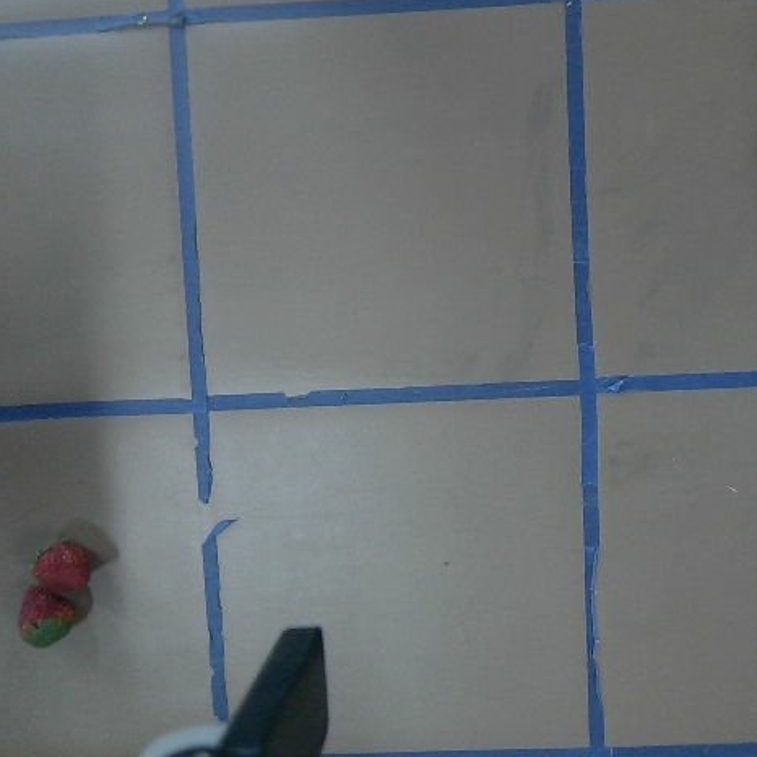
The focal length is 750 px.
Compared with the jaws, the red strawberry seen at [47, 614] is off to the left.
The camera depth at the red strawberry seen at [47, 614] is forty-six centimetres.
